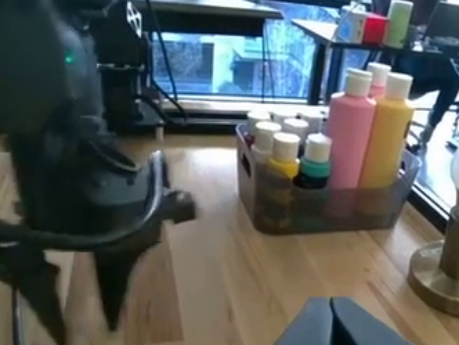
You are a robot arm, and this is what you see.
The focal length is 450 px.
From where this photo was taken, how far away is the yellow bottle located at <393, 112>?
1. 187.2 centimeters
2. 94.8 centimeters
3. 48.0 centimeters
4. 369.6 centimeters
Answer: 3
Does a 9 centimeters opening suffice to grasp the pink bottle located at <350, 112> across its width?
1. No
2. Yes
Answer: 2
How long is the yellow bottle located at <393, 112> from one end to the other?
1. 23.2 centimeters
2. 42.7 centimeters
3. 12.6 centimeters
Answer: 3
